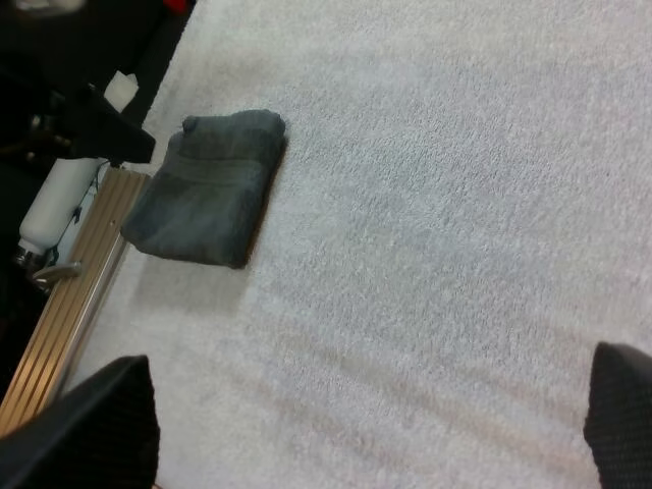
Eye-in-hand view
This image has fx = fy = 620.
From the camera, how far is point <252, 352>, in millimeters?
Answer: 513 millimeters from the camera.
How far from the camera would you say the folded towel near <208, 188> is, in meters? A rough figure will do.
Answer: About 0.58 meters.
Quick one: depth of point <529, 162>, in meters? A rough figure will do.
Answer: Maybe 0.43 meters.
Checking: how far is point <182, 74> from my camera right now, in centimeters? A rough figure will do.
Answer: That's 72 centimeters.
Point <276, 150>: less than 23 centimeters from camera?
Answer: no
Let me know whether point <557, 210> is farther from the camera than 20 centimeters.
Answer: yes
